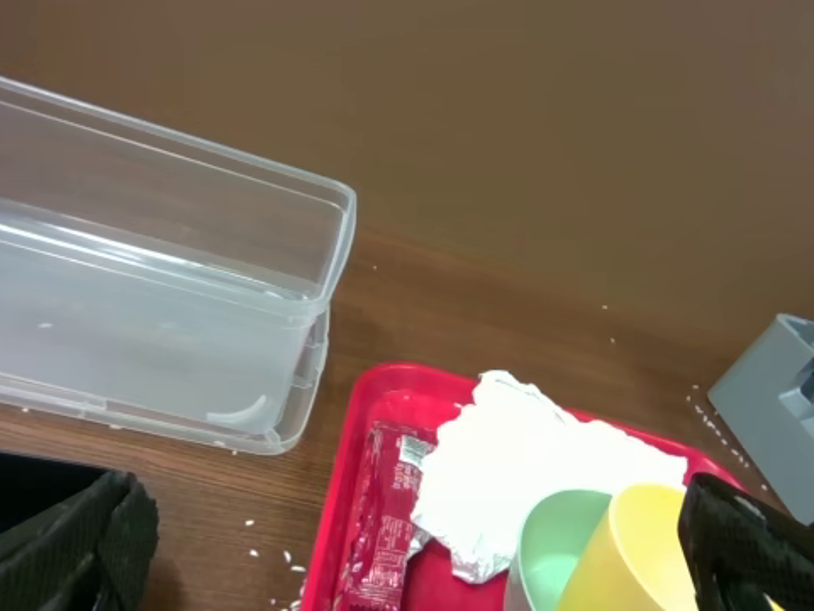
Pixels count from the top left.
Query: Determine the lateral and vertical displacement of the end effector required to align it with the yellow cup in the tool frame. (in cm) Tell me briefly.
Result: 8.0 centimetres right and 11.0 centimetres down.
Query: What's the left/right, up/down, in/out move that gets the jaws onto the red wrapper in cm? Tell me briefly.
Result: About 1.4 centimetres left, 14.9 centimetres down and 12.0 centimetres forward.
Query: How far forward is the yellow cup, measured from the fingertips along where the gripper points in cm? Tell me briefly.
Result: Still 7.0 centimetres.
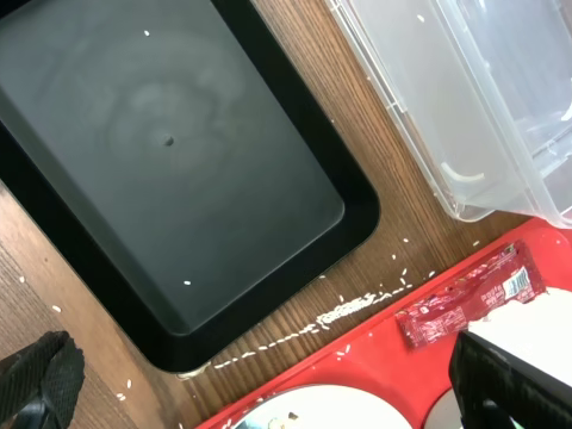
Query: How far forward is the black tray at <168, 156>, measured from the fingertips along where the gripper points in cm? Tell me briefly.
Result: Still 20.0 centimetres.
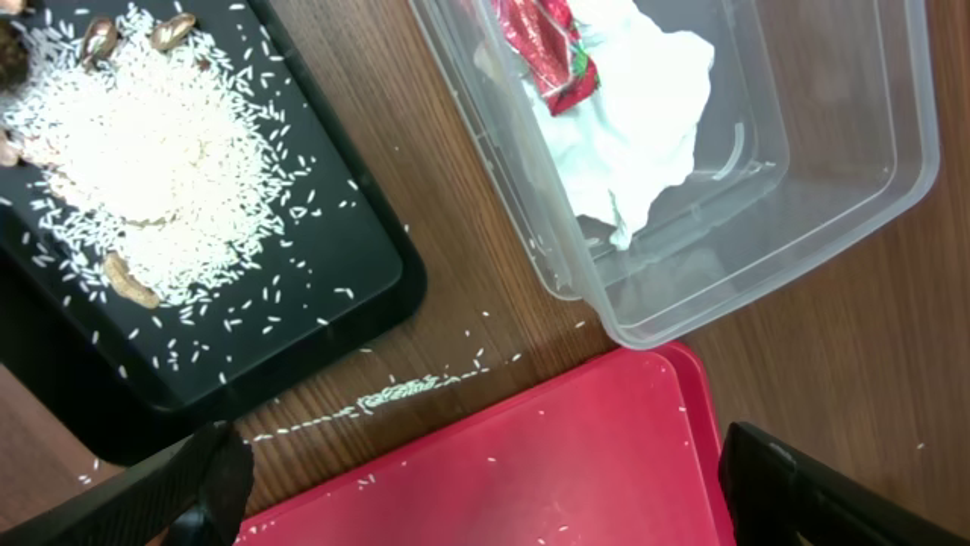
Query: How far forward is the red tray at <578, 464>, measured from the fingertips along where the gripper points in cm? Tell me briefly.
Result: Still 18.6 centimetres.
